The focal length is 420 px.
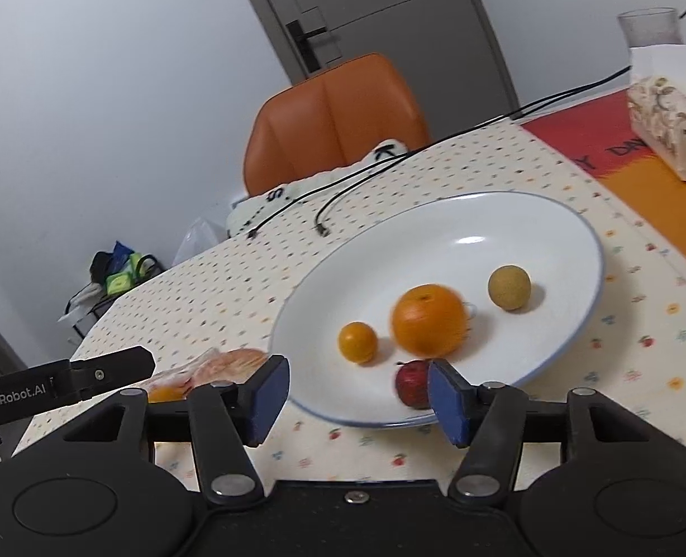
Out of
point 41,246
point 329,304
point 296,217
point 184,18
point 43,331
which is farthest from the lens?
point 43,331

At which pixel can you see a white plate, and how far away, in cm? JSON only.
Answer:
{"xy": [524, 216], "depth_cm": 26.3}

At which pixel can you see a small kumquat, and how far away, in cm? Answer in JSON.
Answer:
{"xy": [357, 341], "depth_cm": 24.8}

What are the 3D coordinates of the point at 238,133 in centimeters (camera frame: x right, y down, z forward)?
(-45.6, -62.9, 170.1)

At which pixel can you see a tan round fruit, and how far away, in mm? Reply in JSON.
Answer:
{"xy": [510, 287], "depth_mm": 224}

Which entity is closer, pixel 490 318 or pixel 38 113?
pixel 490 318

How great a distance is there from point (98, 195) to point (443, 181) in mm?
1930

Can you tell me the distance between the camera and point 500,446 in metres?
0.07

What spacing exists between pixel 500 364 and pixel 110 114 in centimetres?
199.5

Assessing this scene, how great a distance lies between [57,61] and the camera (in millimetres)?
1450

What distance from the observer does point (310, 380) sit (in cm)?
23.8

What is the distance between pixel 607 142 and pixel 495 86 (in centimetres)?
146.1

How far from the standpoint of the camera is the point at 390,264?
31.7 centimetres

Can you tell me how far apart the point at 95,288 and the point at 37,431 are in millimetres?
1734

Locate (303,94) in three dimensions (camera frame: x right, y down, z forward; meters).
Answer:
(-0.098, -0.447, 0.942)

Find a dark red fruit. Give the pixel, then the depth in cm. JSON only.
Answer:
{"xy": [413, 383], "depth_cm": 19.5}

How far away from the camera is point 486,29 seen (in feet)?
4.78

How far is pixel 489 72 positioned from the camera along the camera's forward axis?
5.112 ft

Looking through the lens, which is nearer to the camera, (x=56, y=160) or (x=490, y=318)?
(x=490, y=318)

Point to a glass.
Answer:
(649, 29)

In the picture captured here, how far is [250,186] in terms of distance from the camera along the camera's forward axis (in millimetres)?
981

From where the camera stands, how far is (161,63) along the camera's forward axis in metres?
1.52
